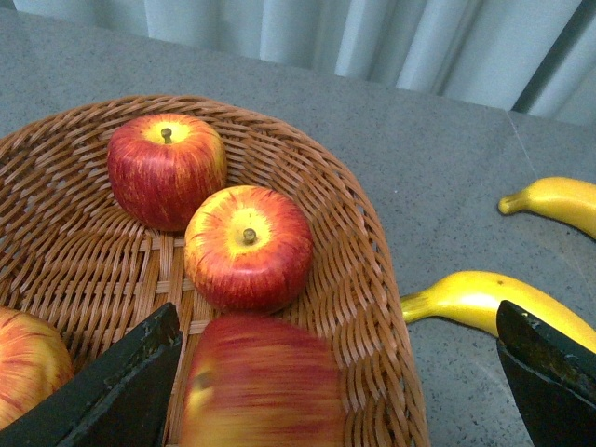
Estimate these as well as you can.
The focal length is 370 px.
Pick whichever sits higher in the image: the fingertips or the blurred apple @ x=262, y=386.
The fingertips

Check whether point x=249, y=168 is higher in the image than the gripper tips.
Yes

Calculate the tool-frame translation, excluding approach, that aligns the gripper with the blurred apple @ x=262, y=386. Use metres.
Left 0.023 metres, down 0.060 metres

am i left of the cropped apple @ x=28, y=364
No

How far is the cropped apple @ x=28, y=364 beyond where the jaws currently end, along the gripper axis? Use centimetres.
1.5 centimetres

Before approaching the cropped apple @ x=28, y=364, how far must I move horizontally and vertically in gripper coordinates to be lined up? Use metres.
Left 0.108 metres, down 0.041 metres

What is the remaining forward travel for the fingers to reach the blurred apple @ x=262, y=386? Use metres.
0.021 metres

